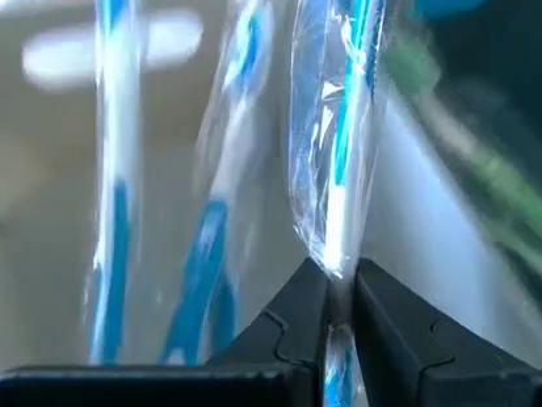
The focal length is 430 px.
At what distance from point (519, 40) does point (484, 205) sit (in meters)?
0.096

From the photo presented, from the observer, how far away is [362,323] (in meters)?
0.082

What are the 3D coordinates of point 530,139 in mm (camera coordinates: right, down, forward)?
(144, -35, 226)

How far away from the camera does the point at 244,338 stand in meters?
0.066

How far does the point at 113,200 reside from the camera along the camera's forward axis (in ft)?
0.371

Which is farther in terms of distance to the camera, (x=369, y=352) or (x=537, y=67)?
(x=537, y=67)

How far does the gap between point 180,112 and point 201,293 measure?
96 millimetres

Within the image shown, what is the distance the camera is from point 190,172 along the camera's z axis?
0.193 metres

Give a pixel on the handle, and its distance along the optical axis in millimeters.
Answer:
(330, 264), 98 millimeters

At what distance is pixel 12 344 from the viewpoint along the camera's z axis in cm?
15.7

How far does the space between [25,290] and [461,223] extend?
0.596ft

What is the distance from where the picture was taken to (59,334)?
16.0 centimetres

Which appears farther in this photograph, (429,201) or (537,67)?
(537,67)

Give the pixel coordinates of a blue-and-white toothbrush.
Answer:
(335,152)

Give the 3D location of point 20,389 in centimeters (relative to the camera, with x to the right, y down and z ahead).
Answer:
(-2.0, 1.5, 3.5)

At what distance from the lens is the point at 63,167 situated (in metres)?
0.187

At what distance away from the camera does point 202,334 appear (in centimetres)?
13.1

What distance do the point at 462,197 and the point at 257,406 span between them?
0.585 feet

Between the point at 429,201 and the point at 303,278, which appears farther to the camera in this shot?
the point at 429,201
